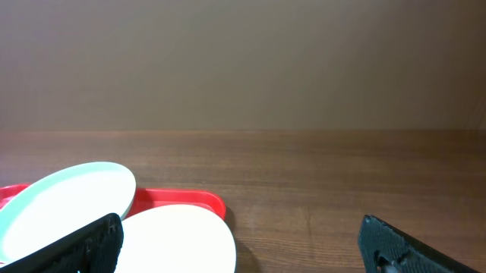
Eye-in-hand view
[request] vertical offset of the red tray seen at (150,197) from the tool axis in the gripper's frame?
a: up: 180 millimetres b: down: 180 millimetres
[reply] b
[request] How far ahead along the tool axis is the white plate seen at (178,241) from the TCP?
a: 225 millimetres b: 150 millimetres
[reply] b
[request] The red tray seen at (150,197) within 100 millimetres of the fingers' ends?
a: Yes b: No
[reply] b
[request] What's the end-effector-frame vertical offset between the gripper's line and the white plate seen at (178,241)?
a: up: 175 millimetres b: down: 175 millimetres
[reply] b
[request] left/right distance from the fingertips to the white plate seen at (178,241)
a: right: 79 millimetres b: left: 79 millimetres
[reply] b
